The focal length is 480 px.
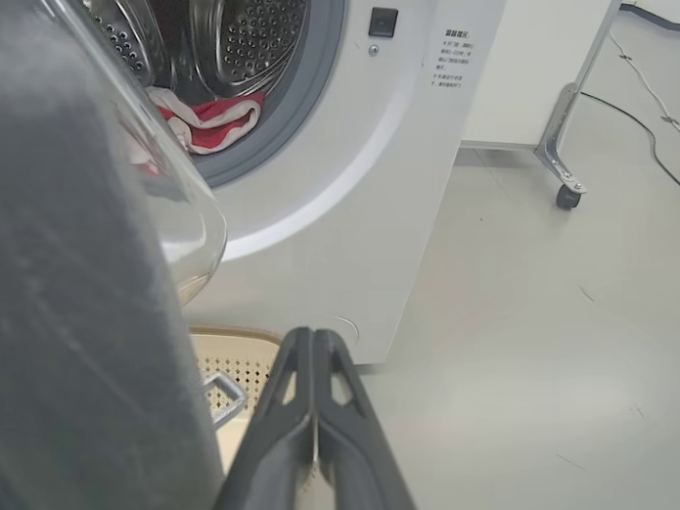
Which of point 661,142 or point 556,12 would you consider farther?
point 661,142

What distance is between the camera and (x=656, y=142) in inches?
60.29

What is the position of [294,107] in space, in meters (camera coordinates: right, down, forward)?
(-0.039, -0.127, 0.422)

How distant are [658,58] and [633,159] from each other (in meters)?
1.269

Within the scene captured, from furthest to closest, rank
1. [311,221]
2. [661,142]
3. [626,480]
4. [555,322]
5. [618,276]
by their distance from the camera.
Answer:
[661,142] > [618,276] > [555,322] > [626,480] > [311,221]

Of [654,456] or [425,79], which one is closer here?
[425,79]

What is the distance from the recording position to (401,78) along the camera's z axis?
0.418m

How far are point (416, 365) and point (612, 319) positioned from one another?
1.310 feet

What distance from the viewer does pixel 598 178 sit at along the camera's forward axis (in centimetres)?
128.8

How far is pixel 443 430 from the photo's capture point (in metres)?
0.635

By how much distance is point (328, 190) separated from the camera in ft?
1.558

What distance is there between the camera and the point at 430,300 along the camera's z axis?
0.831 metres

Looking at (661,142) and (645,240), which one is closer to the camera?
(645,240)

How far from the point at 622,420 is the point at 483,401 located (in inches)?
8.11

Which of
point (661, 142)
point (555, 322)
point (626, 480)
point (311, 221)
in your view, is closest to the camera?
point (311, 221)

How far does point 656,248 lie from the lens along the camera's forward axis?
1.077 meters

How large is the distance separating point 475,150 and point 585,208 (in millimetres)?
307

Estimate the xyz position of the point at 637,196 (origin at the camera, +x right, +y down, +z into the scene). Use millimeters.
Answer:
(739, -144, 1244)

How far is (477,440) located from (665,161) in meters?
1.206

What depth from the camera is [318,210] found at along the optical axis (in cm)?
47.8

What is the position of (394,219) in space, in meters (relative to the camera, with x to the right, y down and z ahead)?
(0.056, -0.035, 0.500)

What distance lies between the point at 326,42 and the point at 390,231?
197 millimetres

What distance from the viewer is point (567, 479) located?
1.993 feet
